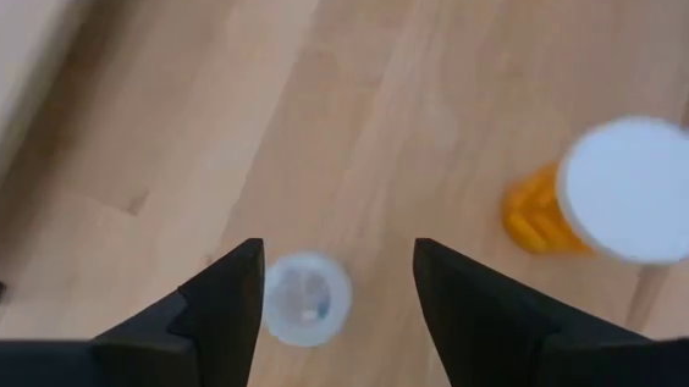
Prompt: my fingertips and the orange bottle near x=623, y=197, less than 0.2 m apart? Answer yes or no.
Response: Yes.

